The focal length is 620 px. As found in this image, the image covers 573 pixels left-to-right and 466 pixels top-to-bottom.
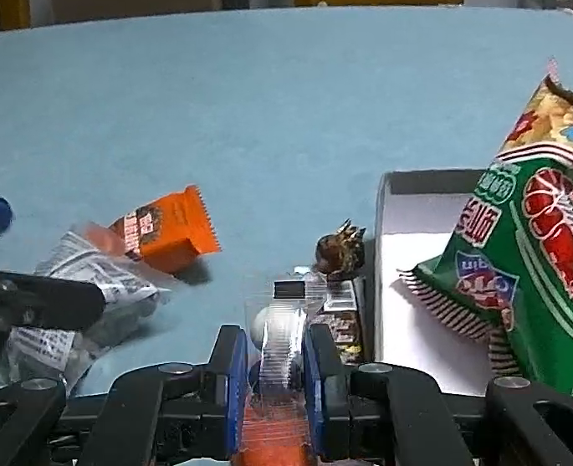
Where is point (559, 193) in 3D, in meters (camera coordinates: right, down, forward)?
(0.098, -0.013, 0.209)

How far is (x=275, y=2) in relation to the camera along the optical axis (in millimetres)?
1605

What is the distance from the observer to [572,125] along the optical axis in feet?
0.73

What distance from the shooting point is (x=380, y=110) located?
475mm

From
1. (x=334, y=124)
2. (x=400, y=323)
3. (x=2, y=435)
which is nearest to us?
(x=2, y=435)

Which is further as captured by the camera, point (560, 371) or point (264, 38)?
point (264, 38)

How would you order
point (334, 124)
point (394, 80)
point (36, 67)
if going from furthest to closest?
point (36, 67), point (394, 80), point (334, 124)

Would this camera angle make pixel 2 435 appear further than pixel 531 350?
No

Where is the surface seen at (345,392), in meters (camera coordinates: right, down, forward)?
(0.010, 0.027, 0.104)

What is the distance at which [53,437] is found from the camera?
0.274ft

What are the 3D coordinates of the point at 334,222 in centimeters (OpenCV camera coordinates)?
(2.7, -0.6, 35.0)

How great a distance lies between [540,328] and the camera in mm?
209

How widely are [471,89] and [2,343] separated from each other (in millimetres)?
437

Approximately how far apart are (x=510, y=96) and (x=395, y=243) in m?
0.24

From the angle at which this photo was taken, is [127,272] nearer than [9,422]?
No

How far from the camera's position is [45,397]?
3.41 inches

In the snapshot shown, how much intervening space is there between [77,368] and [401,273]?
0.15m

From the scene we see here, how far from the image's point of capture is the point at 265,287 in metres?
0.31

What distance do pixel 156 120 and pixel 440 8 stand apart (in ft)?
1.34

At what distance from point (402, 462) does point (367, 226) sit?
277mm

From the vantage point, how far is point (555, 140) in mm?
218

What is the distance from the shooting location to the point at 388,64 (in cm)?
55.9

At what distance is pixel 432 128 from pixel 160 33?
0.40 metres
